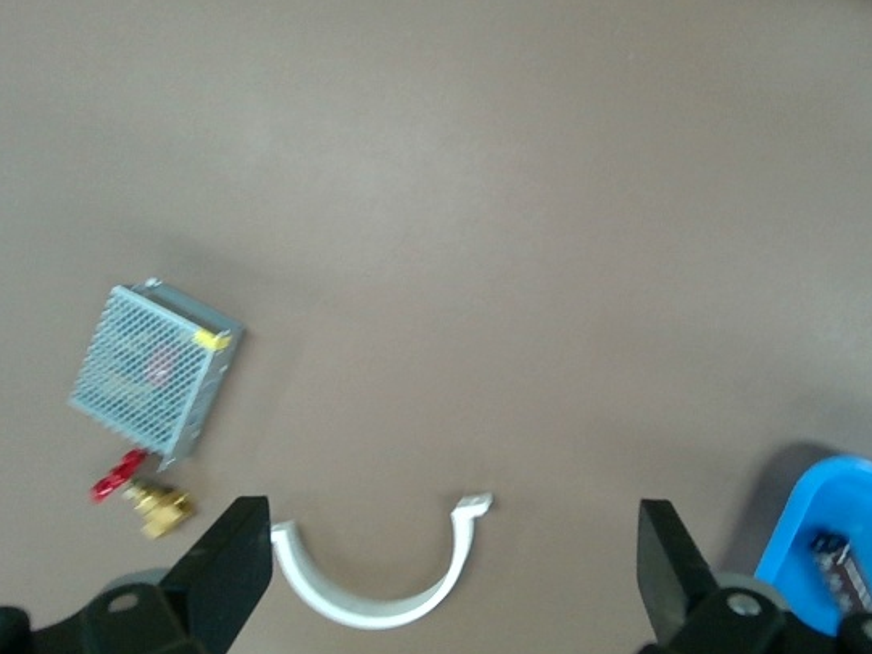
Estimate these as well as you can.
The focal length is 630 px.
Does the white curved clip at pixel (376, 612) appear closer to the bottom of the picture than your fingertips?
yes
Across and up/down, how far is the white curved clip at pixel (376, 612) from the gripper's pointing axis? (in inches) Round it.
3 left, 9 down
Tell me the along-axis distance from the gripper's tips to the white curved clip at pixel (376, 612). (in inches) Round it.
13
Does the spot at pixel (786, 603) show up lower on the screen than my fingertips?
yes
